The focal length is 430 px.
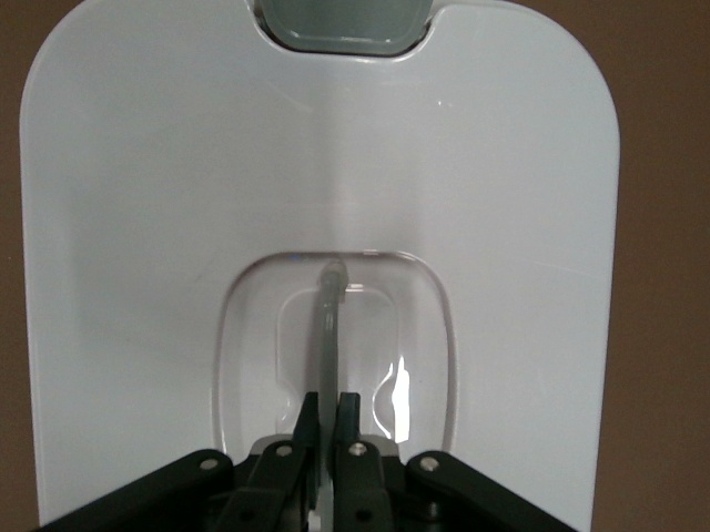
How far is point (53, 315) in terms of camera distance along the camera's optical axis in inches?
6.36

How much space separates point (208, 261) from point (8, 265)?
112 millimetres

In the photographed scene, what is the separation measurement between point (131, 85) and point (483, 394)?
7.13 inches

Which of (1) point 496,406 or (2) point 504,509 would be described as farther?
(1) point 496,406

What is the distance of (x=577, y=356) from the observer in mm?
183

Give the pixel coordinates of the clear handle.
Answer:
[330,321]

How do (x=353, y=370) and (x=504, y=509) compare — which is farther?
(x=353, y=370)

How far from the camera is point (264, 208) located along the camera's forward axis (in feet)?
0.54

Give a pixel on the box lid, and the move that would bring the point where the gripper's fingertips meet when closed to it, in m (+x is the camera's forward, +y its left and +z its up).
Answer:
[166,222], offset (-0.003, 0.062, 0.081)

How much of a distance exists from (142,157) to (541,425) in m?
0.20

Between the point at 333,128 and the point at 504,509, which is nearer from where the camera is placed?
the point at 504,509

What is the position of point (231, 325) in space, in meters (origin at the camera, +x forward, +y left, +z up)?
(0.167, 0.049, -0.021)

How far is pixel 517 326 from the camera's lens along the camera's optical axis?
0.587ft

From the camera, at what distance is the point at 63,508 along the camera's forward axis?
172mm

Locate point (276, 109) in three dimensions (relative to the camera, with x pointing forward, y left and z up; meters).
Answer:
(0.159, 0.030, 0.060)

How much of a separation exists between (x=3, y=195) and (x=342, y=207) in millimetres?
156

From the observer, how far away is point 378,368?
0.573 ft

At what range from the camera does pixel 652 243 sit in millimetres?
329

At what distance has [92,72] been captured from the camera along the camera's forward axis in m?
0.15
